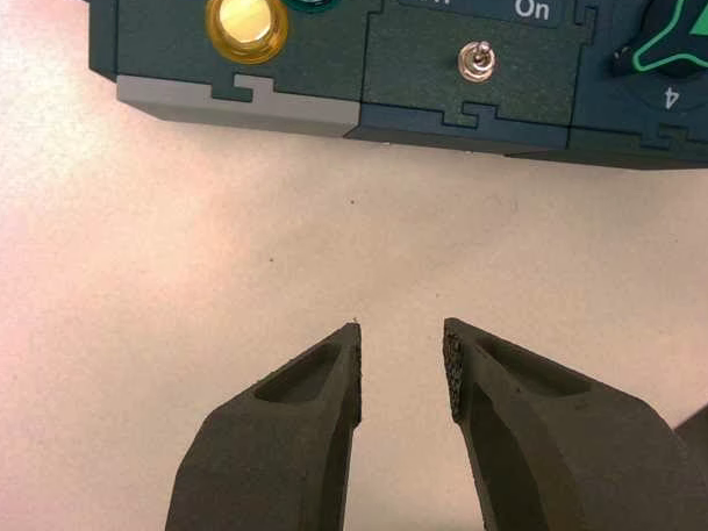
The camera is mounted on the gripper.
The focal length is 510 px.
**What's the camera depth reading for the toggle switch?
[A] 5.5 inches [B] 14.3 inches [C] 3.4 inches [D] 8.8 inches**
D

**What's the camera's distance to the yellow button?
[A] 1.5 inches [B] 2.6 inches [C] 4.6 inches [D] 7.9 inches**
D

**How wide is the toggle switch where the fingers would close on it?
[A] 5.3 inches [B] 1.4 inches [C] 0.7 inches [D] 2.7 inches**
C

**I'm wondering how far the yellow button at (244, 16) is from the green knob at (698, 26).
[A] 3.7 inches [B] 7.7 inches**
B

